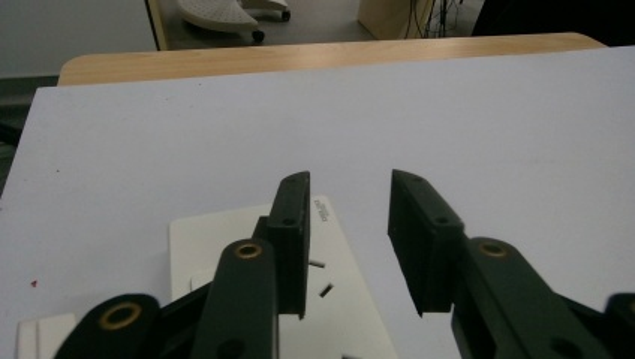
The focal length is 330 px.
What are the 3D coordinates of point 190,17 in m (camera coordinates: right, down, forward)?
(-0.604, -0.781, 1.554)

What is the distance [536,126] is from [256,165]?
27.2 centimetres

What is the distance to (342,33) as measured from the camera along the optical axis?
1884 millimetres

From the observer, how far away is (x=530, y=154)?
0.278 m

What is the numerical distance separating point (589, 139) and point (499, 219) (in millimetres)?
171

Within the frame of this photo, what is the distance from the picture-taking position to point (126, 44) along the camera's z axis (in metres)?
1.176

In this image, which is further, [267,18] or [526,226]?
[267,18]

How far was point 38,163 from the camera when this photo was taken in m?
0.206

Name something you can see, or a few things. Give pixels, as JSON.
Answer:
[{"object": "strip", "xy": [256, 213]}]

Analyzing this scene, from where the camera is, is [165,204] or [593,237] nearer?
[165,204]

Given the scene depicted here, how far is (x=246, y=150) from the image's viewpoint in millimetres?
238

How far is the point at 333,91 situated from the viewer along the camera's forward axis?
0.307m

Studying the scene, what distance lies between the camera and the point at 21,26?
1.045 metres

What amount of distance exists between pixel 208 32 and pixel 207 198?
1.738 meters

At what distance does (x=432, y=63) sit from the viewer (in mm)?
378

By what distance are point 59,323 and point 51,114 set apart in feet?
0.612

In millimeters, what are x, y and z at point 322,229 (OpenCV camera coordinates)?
(3, 27, 170)

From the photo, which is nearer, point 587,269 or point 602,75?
point 587,269
